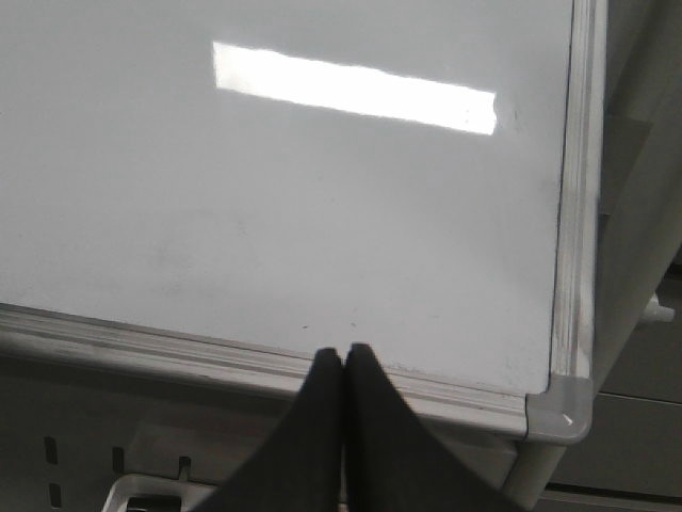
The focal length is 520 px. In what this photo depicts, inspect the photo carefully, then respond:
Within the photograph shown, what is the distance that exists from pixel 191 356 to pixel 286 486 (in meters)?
0.173

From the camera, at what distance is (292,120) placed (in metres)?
0.260

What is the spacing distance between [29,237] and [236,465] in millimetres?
168

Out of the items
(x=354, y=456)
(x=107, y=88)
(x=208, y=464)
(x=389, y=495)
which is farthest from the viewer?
(x=208, y=464)

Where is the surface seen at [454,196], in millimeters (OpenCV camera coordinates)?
(54, -24, 257)

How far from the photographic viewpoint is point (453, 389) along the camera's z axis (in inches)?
9.23

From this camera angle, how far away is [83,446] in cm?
28.4

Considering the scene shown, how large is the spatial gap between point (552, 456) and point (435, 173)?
0.481 feet

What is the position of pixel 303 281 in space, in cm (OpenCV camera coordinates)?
(-2.0, 1.7, 24.2)

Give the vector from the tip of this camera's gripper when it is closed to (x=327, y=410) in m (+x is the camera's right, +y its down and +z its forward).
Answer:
(-0.004, -0.004, -0.031)

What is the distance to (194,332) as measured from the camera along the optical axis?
0.762ft

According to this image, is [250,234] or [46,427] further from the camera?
[46,427]

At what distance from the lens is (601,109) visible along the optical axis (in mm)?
269

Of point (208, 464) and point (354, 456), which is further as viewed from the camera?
point (208, 464)

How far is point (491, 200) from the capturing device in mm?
258

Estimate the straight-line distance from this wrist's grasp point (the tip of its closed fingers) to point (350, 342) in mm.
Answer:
121

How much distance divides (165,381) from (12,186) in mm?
113

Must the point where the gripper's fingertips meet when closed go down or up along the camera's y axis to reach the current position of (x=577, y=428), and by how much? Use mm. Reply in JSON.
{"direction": "down", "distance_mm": 48}

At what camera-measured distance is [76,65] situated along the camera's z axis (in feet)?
0.833

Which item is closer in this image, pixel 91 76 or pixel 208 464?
pixel 91 76

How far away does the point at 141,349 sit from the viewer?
227mm

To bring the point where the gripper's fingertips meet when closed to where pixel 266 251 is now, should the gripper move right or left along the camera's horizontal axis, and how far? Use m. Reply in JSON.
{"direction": "left", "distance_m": 0.037}

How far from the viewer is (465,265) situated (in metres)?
0.250

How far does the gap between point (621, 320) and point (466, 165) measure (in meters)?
0.102

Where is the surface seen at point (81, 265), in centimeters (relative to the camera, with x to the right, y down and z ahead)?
(-11.7, 0.9, 23.4)

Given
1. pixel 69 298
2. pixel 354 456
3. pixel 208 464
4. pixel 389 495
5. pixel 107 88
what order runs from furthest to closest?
pixel 208 464, pixel 107 88, pixel 69 298, pixel 354 456, pixel 389 495

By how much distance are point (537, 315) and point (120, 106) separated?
222 millimetres
